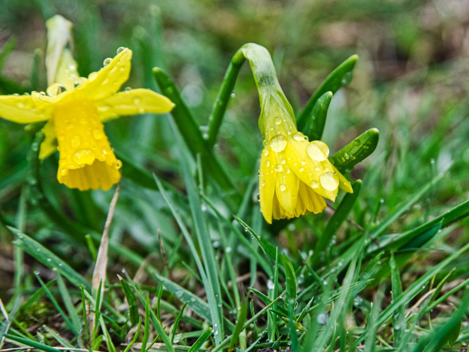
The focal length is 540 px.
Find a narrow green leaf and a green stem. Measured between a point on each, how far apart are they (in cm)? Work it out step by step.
Narrow green leaf: pixel (192, 131), depth ≈ 16.4 cm
Green stem: pixel (223, 96), depth ≈ 15.5 cm
Offset in the image plane ≈ 1.3 cm
Depth offset = 16.4 − 15.5 = 0.9 cm
Total distance = √(offset in the image plane² + depth offset²) = √(1.3² + 0.9²) = 1.6 cm
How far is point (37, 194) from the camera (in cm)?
16.1
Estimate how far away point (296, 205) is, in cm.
13.6
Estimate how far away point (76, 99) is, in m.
0.150
